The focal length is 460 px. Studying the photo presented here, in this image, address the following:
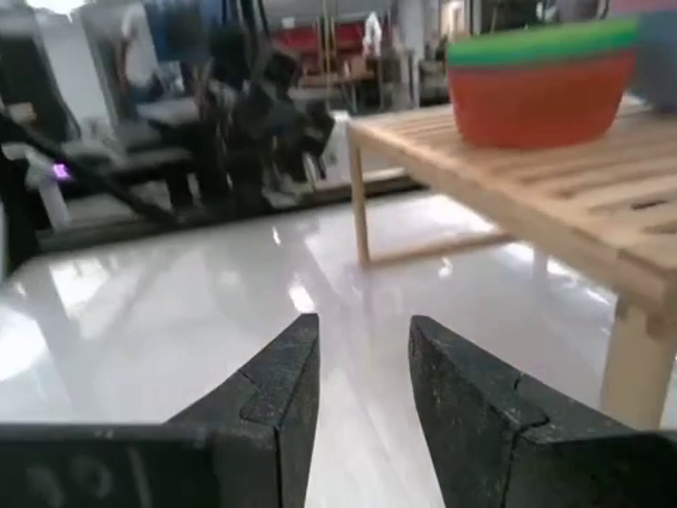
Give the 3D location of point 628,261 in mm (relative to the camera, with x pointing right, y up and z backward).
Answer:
(98, -3, -156)

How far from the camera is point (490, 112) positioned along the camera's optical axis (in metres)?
0.295

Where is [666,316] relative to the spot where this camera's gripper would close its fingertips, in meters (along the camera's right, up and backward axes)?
(0.098, -0.001, -0.039)

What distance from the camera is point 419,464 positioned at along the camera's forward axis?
30.6 cm

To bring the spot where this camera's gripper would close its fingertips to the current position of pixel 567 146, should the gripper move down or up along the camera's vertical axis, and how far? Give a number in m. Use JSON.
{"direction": "up", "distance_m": 0.086}

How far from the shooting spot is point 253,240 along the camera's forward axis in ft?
2.354

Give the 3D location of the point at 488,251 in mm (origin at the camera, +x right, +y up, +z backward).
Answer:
(189, 3, -581)

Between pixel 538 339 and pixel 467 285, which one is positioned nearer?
pixel 538 339

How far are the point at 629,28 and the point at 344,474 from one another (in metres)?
0.331

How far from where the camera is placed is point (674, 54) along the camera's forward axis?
304 millimetres

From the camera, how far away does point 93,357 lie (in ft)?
1.519

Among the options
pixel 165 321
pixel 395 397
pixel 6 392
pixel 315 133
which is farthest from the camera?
pixel 315 133

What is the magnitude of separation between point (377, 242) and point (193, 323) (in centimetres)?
27.8

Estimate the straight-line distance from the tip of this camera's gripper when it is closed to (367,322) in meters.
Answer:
0.360

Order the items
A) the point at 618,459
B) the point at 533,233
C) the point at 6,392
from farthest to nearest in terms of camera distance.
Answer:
the point at 6,392, the point at 533,233, the point at 618,459

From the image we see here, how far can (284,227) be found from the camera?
75.4cm

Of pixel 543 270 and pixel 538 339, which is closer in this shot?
pixel 538 339

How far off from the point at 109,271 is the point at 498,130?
596 millimetres

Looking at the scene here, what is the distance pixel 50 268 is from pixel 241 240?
317 mm

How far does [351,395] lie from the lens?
0.371m

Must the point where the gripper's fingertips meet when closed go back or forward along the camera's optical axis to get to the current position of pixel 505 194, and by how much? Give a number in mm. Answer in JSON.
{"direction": "forward", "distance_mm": 112}

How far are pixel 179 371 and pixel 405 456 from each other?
228 mm

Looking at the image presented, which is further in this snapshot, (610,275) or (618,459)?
(610,275)

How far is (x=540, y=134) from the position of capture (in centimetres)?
28.8

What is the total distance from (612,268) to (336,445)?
232 mm

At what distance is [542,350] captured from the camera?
395 mm

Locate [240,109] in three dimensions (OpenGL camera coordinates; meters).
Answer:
(-0.121, 0.178, -0.558)
